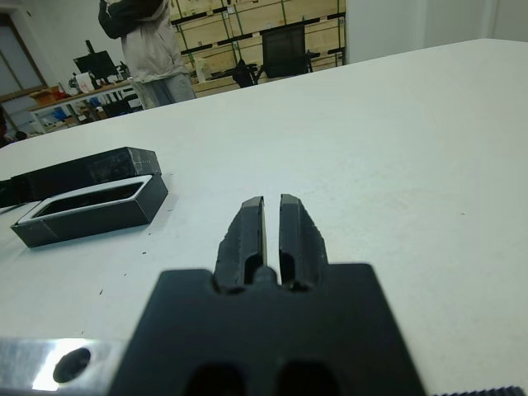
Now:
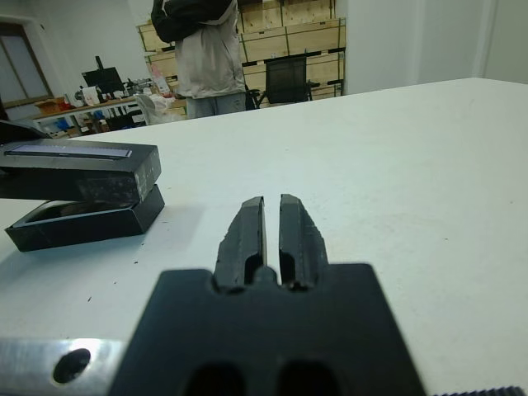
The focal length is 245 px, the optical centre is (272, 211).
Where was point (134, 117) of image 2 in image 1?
[130, 102]
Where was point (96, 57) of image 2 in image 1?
[87, 41]
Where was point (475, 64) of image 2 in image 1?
[484, 24]
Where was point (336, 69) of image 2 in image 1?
[336, 37]
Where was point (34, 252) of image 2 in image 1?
[42, 247]
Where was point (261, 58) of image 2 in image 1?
[257, 30]
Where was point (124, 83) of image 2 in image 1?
[117, 67]
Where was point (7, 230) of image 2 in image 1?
[12, 227]
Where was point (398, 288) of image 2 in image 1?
[414, 268]
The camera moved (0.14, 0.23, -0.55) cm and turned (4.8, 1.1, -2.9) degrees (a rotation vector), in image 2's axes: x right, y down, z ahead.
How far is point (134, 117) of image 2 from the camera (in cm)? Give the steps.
In image 1: (130, 102)
Lens distortion: small
With the camera's turn undone = (130, 102) rotated by (-4.8, -1.1, 2.9) degrees = (134, 118)
Shift in y = 118 − 117 = 1 px, too small to triangulate
Depth ≈ 331.2 cm
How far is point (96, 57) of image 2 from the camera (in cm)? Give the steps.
In image 1: (87, 41)
Lens distortion: small
With the camera's turn undone = (87, 41) rotated by (-4.8, -1.1, 2.9) degrees = (98, 59)
Shift in x = 98 − 96 = 2 px, too small to triangulate
Depth ≈ 296.8 cm
